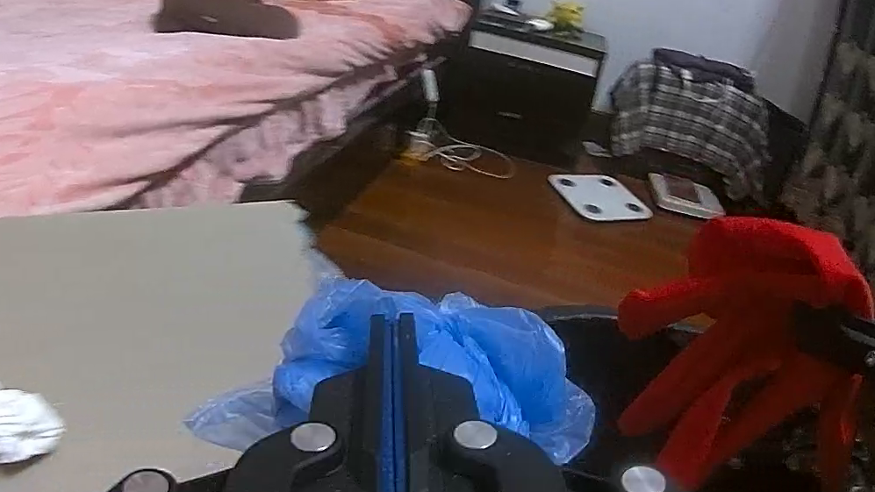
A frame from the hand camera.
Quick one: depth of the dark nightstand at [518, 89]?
183.6 cm

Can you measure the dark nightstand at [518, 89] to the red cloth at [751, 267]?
175.0 cm

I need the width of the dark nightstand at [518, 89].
53.4 cm

